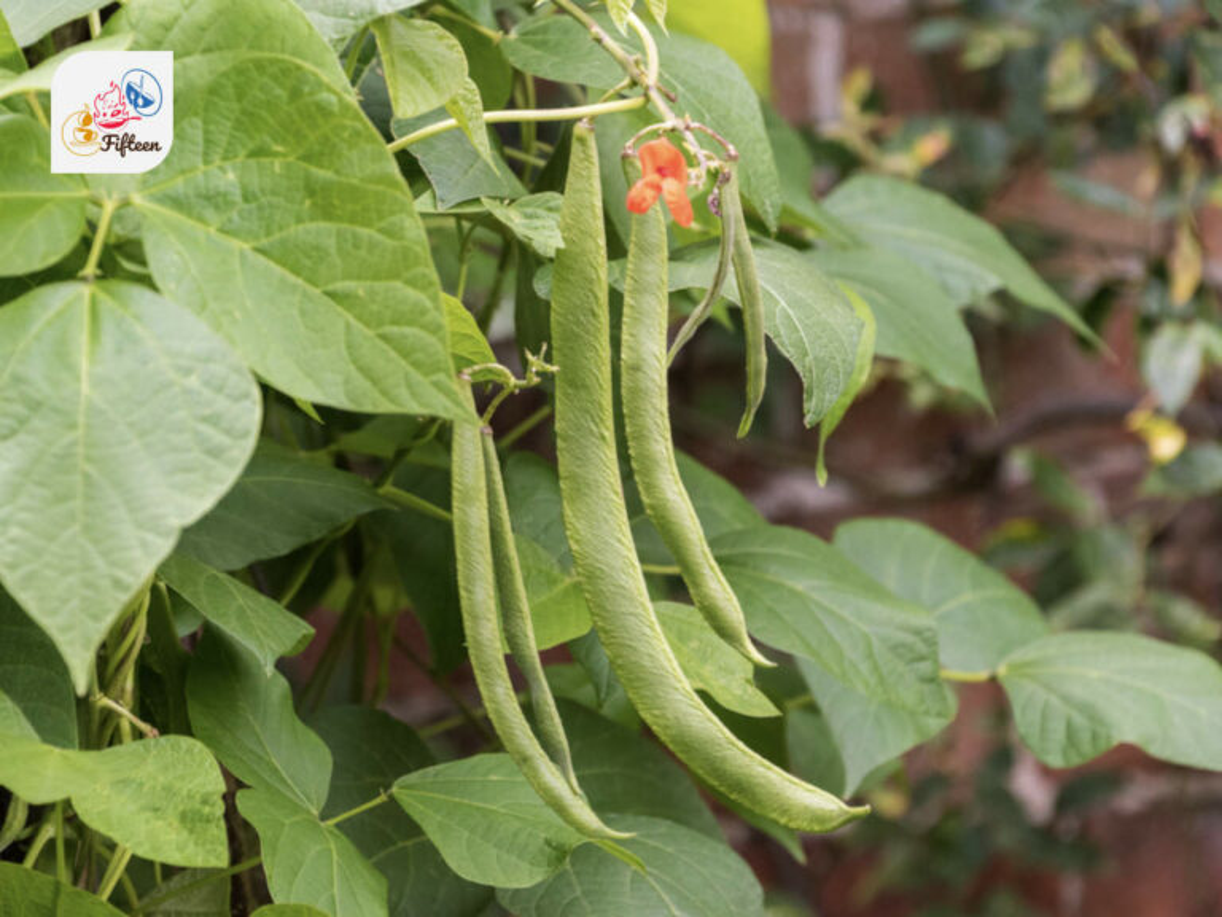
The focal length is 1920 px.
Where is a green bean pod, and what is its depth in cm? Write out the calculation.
Position in the image: (614, 534)
Edge pixels: (576, 128), (729, 796)
Size in pixels = √((729 - 576)² + (796 - 128)²) = 685 px
Real size ≈ 19.9 cm
Distance = focal length × real size / size in pixels = 1920 × 19.9 / 685 = 55.8 cm
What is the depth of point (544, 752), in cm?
58.2
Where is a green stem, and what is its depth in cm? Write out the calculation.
Position in the image: (524, 115)
Edge pixels: (387, 147), (648, 99)
Size in pixels = √((648 - 387)² + (147 - 99)²) = 265 px
Real size ≈ 7.9 cm
Distance = focal length × real size / size in pixels = 1920 × 7.9 / 265 = 57.2 cm
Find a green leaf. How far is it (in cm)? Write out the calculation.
Position in the image: (296, 238)
Edge pixels: (182, 62), (420, 413)
Size in pixels = √((420 - 182)² + (413 - 62)²) = 424 px
Real size ≈ 11.2 cm
Distance = focal length × real size / size in pixels = 1920 × 11.2 / 424 = 50.7 cm
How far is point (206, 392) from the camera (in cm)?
48.1
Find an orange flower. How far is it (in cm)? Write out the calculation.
Position in the image: (662, 182)
Edge pixels: (654, 140), (675, 222)
Size in pixels = √((675 - 654)² + (222 - 140)²) = 85 px
Real size ≈ 2.3 cm
Distance = focal length × real size / size in pixels = 1920 × 2.3 / 85 = 52.0 cm
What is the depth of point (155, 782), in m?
0.553
